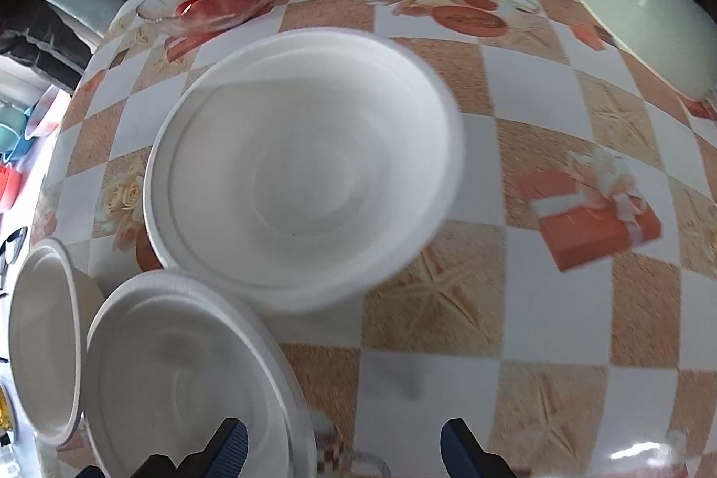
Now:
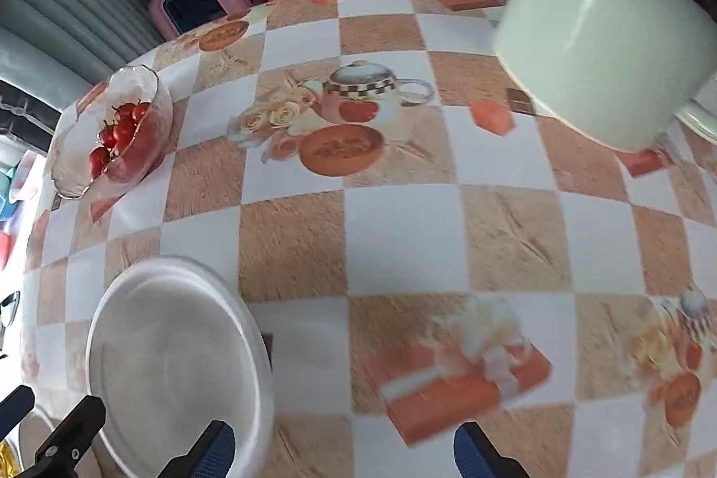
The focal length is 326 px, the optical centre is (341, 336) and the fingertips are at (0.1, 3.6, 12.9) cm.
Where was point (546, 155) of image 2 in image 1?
[631, 74]
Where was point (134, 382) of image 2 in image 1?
[214, 172]
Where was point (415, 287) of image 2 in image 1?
[552, 127]
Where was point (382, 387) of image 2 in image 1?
[534, 202]
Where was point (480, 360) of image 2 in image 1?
[612, 200]
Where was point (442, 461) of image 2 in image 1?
[590, 297]
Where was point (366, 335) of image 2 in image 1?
[515, 151]
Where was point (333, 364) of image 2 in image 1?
[484, 173]
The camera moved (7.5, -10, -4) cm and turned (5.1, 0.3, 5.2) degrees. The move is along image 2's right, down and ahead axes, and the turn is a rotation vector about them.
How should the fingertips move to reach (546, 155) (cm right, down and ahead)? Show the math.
Same point in image 1: (631, 74)
Lens distortion: too large to triangulate
Depth by eye ≈ 17.5 cm
Right of the camera ≈ 15.0 cm
Down from the camera ≈ -13.2 cm
From the fingertips = (right, down, depth) − fingertips = (15.0, -13.2, 17.5) − (0.1, 3.6, 12.9) = (14.9, -16.8, 4.6) cm
Would the fingertips close on that exact spot? no
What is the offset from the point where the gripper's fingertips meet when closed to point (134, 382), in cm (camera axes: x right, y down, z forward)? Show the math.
Same point in image 1: (214, 172)
Lens distortion: too large to triangulate
Depth by eye ≈ 19.4 cm
Right of the camera ≈ -14.7 cm
Down from the camera ≈ 3.3 cm
From the fingertips = (right, down, depth) − fingertips = (-14.7, 3.3, 19.4) − (0.1, 3.6, 12.9) = (-14.8, -0.3, 6.5) cm
Would the fingertips close on that exact spot? no
